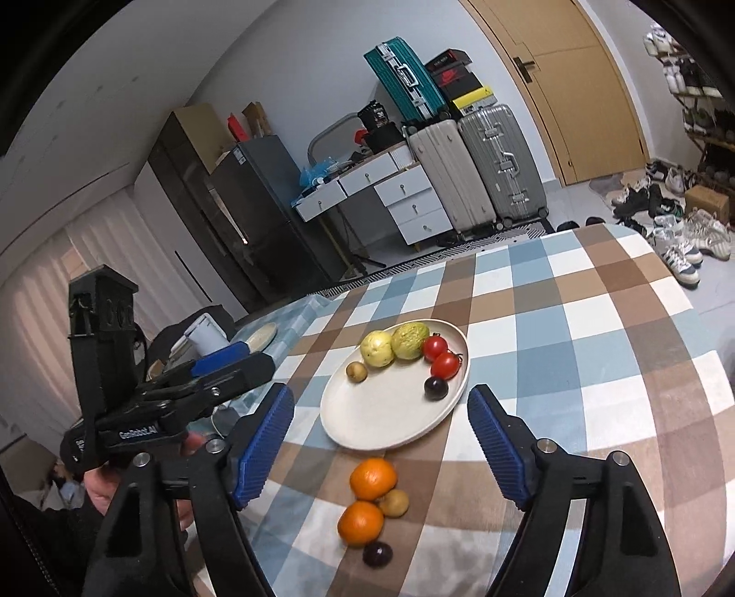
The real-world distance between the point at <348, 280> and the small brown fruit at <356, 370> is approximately 2.0 metres.
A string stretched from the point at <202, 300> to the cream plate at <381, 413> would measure 3.6 metres.
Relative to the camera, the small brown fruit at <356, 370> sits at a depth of 0.4 metres.
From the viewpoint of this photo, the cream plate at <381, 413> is 0.3 metres away.
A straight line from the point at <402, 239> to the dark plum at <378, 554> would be 2.3 metres long.
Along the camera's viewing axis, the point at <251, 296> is 2.8 metres out.
